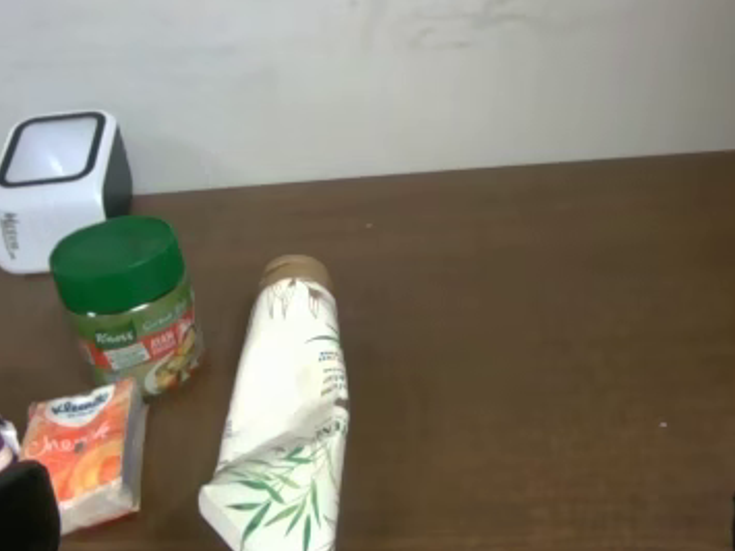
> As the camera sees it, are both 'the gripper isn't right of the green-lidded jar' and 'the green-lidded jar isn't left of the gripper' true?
no
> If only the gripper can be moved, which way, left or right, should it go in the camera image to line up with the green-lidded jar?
left
